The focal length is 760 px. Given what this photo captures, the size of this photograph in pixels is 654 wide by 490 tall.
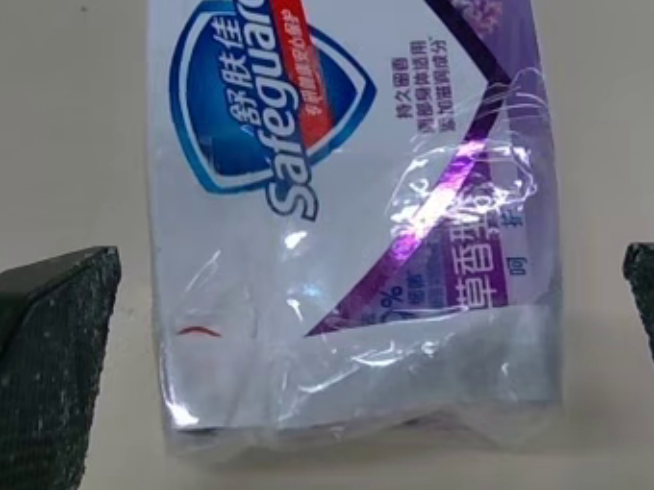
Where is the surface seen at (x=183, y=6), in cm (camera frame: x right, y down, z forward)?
(-2.3, -3.7, 11.6)

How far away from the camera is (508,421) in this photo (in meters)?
0.111

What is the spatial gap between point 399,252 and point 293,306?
1.6cm

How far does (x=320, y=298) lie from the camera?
10.3 cm

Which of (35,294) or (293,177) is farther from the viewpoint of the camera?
(293,177)

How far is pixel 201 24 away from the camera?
115 millimetres

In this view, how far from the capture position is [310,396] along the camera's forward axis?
10.0cm

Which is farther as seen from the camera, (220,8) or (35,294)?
(220,8)

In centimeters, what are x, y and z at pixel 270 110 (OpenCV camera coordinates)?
(-0.9, -2.0, 11.2)

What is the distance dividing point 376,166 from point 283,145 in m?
0.014

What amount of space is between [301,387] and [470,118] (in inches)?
1.84

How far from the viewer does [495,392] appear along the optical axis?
0.335 feet

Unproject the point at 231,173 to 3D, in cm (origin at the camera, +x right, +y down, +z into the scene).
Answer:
(-1.4, -1.0, 10.8)

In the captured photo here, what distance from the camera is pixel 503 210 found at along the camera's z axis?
106mm

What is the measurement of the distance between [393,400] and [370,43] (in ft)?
0.178

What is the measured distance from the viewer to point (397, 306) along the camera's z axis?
0.102 meters

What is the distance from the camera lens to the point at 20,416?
6.9 centimetres

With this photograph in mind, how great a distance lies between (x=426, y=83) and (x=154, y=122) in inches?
1.62

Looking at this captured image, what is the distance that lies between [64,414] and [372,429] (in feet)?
0.139

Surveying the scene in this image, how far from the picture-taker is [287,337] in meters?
0.102
